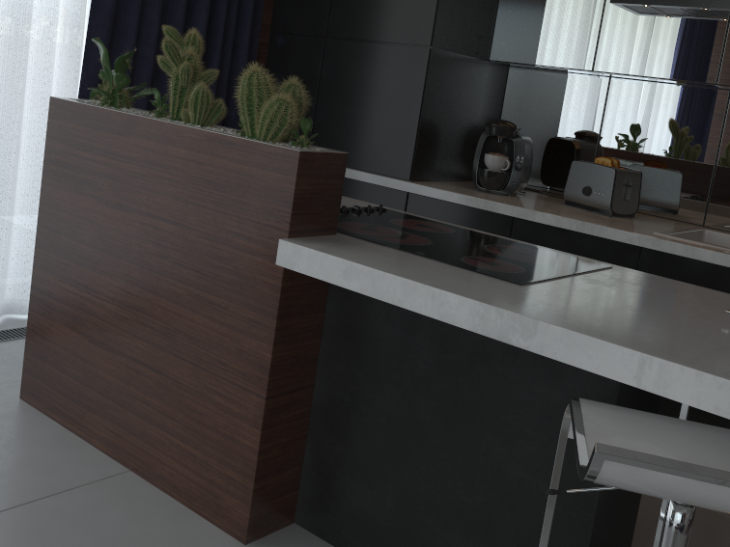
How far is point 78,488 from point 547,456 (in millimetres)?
1210

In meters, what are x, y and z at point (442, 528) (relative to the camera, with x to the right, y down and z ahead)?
(0.17, 0.56, 1.98)

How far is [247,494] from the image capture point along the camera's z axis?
210cm

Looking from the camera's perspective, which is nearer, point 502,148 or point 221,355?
point 221,355

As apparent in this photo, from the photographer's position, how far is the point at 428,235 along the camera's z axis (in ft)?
7.42

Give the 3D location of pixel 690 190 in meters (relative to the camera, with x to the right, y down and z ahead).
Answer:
(1.33, -0.34, 3.54)

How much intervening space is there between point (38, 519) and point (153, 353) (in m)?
0.48

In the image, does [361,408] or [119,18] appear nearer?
[361,408]

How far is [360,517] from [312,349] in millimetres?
414

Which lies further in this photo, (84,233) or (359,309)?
(84,233)

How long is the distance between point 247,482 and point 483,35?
7.88 feet

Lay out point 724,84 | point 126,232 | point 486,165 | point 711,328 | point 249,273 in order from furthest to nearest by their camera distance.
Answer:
point 486,165
point 724,84
point 126,232
point 249,273
point 711,328

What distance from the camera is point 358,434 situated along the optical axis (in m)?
2.11

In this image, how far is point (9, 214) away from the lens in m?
3.26

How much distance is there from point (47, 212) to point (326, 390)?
1064mm

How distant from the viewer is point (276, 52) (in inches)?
156

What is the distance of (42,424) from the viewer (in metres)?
2.56

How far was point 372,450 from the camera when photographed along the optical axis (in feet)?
6.84

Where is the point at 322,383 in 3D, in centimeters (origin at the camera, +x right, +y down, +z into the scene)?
(-11, 27, 216)

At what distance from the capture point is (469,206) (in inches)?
134

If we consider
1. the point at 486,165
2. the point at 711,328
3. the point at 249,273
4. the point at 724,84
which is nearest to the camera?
the point at 711,328

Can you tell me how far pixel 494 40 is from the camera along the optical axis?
3795 mm

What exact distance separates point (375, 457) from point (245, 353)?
39 cm
